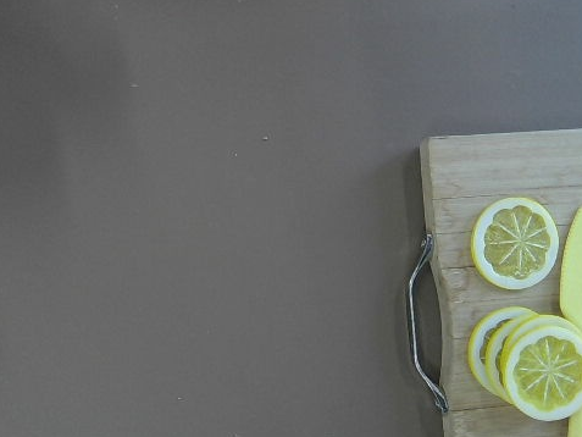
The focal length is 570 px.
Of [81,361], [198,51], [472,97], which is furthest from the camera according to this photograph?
[472,97]

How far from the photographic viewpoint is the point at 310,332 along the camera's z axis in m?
0.365

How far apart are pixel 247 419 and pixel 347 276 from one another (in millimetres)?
111

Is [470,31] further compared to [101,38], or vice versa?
[470,31]

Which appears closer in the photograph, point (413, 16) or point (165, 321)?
point (165, 321)

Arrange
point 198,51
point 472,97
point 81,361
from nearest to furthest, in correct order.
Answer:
point 81,361 < point 198,51 < point 472,97

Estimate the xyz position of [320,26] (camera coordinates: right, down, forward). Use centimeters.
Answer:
(1.9, -12.8, 37.9)

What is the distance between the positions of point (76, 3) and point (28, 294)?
0.615 feet

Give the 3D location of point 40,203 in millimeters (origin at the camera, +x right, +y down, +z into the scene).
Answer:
(-156, -10, 348)

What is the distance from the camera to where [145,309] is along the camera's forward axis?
1.156ft

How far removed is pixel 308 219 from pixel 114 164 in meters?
0.129

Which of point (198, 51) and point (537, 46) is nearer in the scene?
point (198, 51)

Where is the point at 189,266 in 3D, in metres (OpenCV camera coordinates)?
(-0.064, 0.031, 0.358)

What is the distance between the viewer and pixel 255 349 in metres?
0.360

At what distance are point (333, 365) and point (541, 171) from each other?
7.26 inches

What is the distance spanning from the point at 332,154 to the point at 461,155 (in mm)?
82

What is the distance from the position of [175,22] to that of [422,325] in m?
0.255

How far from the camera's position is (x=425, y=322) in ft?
1.232

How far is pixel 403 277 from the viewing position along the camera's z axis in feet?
1.233

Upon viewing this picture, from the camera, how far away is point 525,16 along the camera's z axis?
15.74 inches

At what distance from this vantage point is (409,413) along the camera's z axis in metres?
0.371

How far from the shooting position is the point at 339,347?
0.367 m

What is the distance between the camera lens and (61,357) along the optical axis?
0.343 m
